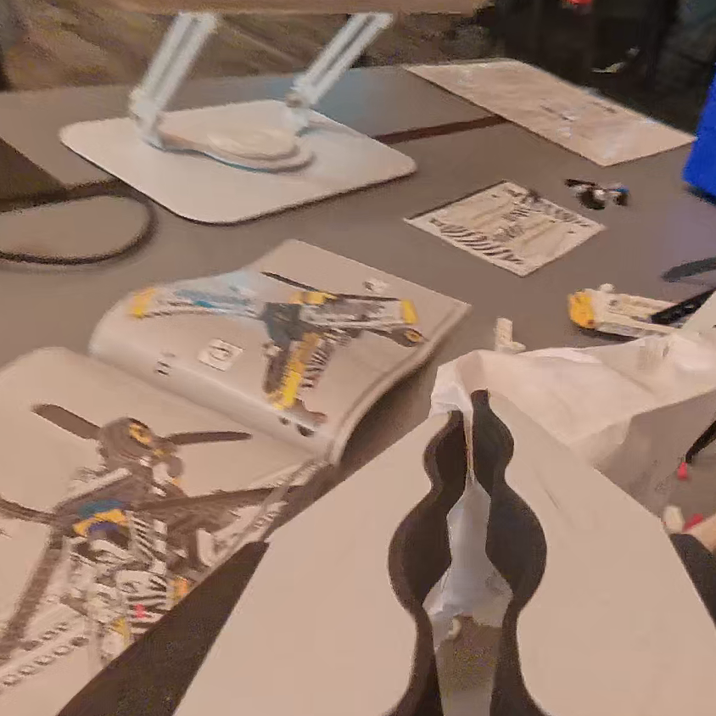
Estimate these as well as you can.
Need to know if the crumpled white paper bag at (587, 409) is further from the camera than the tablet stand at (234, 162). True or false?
false
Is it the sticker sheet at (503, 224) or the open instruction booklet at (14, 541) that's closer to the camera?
the open instruction booklet
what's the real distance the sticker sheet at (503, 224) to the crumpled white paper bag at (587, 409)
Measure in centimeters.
41.9 cm
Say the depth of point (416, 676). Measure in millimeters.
70 mm
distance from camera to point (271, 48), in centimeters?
344.5 cm
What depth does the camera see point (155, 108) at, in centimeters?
52.6 cm
